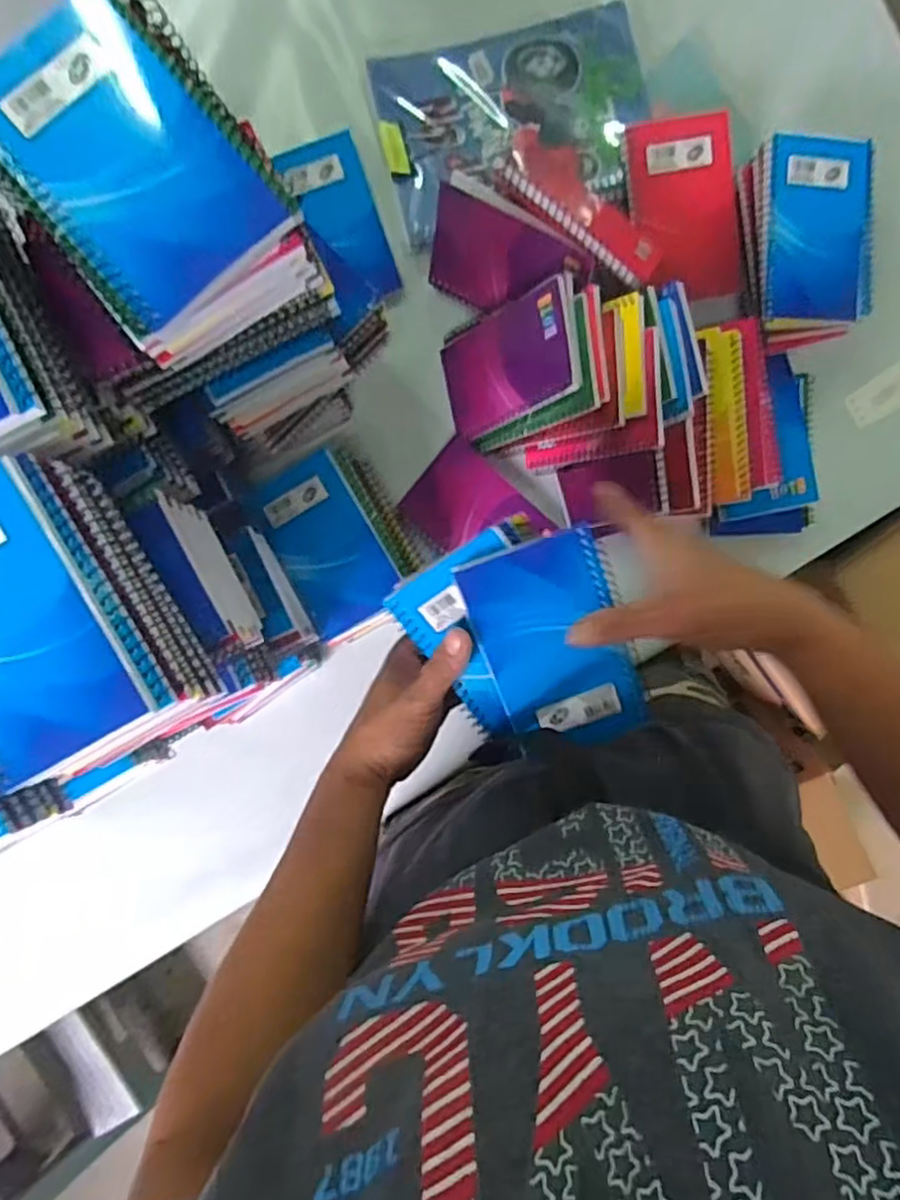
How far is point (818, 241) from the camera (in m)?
0.52
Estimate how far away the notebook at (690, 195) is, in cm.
54.6
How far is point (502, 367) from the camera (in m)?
0.53
